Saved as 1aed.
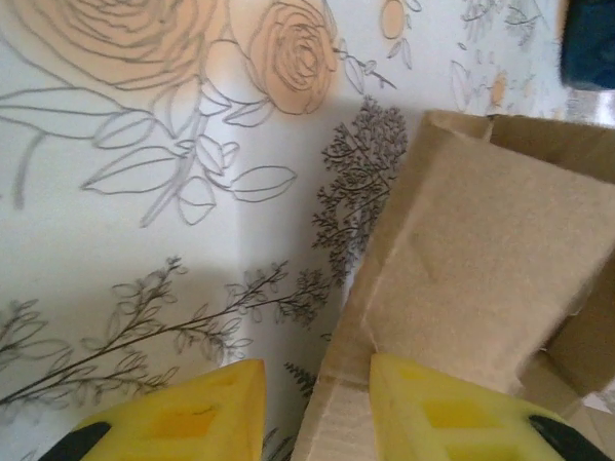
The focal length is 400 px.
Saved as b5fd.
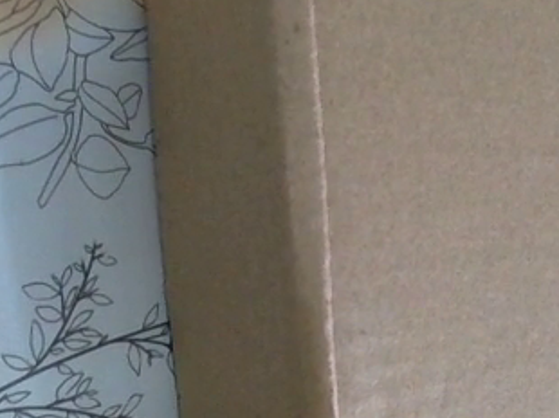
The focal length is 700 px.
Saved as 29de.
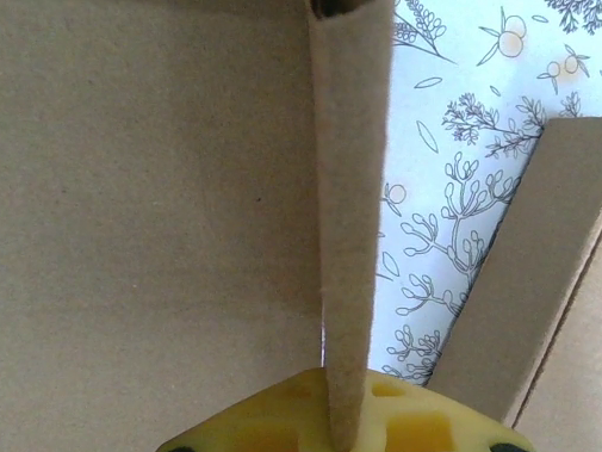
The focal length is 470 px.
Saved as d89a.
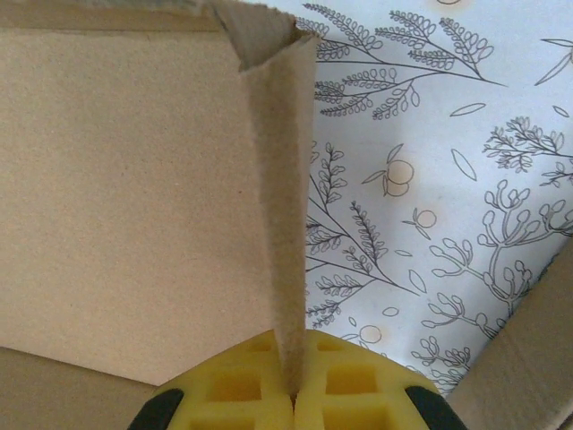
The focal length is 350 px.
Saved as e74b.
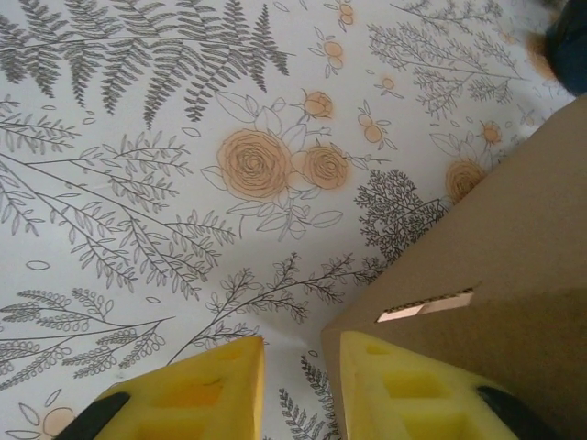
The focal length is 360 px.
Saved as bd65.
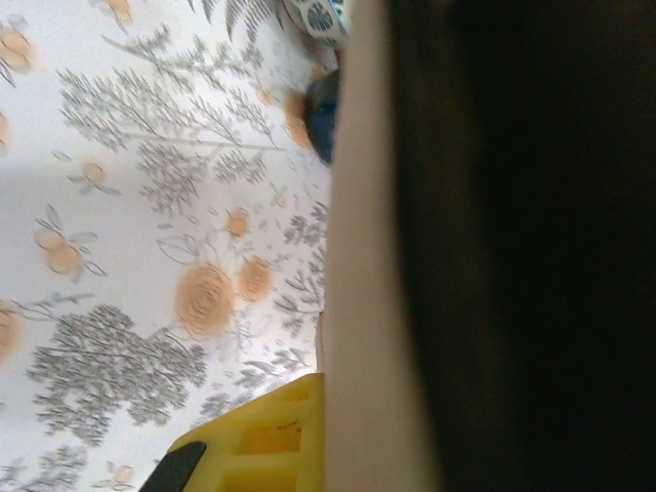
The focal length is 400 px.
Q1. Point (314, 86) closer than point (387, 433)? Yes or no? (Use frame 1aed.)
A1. No.

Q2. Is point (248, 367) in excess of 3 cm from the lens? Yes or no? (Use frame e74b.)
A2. Yes.

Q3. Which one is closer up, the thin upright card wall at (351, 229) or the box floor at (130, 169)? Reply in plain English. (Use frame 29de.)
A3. The thin upright card wall is closer.

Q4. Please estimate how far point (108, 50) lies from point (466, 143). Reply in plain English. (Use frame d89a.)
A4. roughly 11.9 cm

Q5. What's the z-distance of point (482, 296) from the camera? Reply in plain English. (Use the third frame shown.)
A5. Approximately 17.1 cm.

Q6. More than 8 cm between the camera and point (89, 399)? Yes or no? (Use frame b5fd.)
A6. Yes.

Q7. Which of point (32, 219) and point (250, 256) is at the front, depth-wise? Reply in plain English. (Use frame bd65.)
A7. I'd say point (32, 219).

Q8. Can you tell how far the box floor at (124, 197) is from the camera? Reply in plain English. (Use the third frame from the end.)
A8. About 12.2 cm.

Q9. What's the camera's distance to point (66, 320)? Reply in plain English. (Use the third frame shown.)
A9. Estimated at 14.5 cm.

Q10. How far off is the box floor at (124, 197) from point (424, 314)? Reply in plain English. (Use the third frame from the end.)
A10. Around 12.3 cm.

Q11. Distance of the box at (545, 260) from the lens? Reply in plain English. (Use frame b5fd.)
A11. 11.6 cm, roughly.

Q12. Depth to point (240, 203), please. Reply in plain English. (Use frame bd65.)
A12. Estimated at 26.1 cm.

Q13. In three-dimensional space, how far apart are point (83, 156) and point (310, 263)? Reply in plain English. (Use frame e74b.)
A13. Estimated: 11.9 cm.

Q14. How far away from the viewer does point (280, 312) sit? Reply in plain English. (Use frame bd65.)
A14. I'd estimate 28.3 cm.

